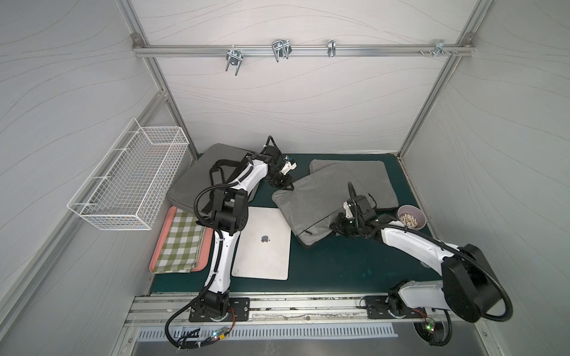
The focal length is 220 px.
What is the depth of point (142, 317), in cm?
74.5
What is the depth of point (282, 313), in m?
0.748
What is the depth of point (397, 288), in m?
0.663
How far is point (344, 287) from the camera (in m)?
0.810
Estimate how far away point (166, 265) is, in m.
0.831
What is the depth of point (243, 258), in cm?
85.7
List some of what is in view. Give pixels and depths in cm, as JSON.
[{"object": "aluminium crossbar", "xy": [139, 49], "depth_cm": 77.9}, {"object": "white wire basket", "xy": [128, 189], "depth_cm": 69.7}, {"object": "metal hook small", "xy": [331, 50], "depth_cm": 79.8}]
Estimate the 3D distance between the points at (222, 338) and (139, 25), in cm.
110.5
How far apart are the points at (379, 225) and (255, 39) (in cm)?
76.7
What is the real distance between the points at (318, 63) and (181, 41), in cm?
52.6
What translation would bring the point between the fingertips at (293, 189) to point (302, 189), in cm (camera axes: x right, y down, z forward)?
4.4, 0.0, -0.3
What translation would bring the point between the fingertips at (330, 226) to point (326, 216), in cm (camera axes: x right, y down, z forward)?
-1.5, -4.1, 1.1
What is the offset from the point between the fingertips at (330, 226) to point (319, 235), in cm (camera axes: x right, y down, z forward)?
-4.8, 2.6, -3.1
